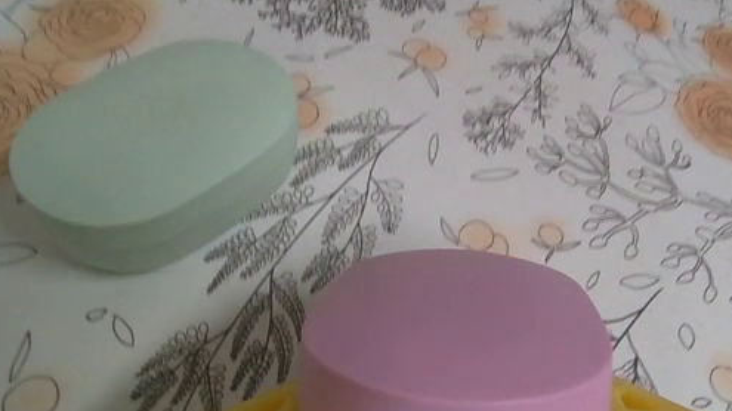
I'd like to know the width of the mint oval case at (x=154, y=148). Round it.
around 6 centimetres
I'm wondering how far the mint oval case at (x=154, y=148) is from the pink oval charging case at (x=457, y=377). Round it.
around 9 centimetres
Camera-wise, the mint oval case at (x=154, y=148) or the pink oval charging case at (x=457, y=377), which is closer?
the pink oval charging case
